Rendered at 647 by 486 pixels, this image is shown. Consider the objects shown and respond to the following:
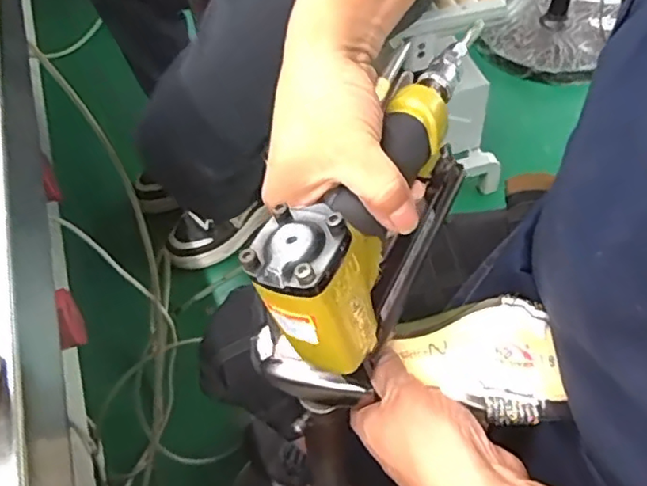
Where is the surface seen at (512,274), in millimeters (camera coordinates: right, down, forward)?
(130, 21, 414)

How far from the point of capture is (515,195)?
1.608ft

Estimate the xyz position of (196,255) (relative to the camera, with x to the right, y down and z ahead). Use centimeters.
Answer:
(-24.9, 2.4, 118.0)

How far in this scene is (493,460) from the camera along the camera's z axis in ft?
1.055

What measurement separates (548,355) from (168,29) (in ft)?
3.145

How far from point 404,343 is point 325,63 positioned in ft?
0.601

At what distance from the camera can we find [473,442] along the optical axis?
0.326 metres

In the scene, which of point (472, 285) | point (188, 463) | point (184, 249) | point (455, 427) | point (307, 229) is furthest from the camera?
point (184, 249)

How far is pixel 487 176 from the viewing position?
123.6 centimetres

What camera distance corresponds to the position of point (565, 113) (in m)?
1.366

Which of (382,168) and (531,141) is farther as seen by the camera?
(531,141)

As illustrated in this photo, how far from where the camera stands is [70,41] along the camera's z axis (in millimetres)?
1290

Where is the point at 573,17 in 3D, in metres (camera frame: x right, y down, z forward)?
(0.650, -0.588, 1.555)

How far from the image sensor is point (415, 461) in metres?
0.323

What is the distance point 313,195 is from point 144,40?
0.885m

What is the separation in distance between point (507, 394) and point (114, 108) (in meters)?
1.238

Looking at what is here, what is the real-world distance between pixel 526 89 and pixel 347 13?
1.228 metres

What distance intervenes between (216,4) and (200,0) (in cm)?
15.8

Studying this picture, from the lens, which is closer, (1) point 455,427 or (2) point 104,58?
(1) point 455,427

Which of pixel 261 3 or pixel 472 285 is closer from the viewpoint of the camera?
pixel 472 285

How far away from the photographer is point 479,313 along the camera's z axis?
1.275 ft

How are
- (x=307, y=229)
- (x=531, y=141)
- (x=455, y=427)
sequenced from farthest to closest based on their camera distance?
(x=531, y=141)
(x=455, y=427)
(x=307, y=229)

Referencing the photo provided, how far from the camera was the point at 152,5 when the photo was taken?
3.496ft
